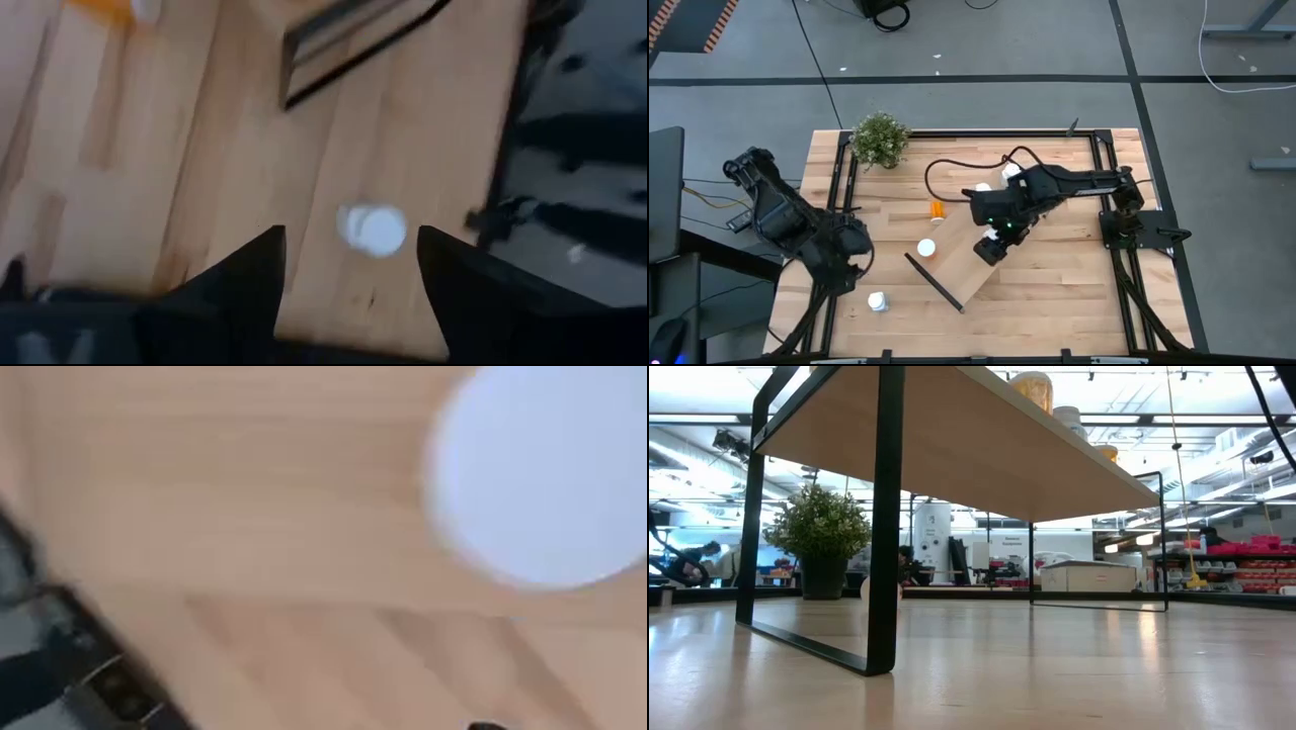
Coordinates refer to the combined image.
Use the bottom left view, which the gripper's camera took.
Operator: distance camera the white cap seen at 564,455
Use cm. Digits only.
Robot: 12.6
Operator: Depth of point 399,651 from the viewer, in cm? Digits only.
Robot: 37.9
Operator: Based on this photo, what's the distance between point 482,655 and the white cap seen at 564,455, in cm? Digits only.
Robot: 25.3
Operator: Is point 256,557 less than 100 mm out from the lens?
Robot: No
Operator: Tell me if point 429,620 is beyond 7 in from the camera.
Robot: Yes
